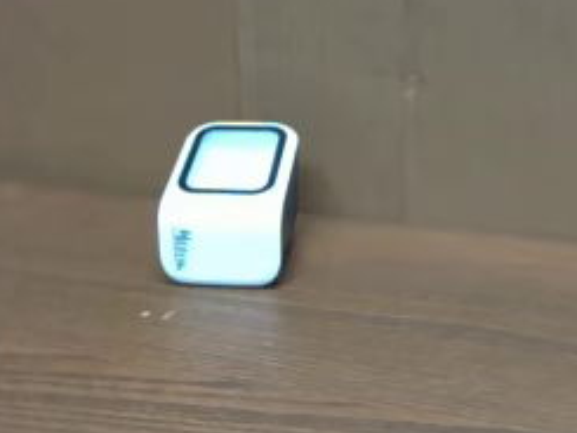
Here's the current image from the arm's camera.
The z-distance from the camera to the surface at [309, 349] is 47 centimetres.
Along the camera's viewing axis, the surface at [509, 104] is 58 centimetres out.
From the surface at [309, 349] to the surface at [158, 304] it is 12 centimetres.
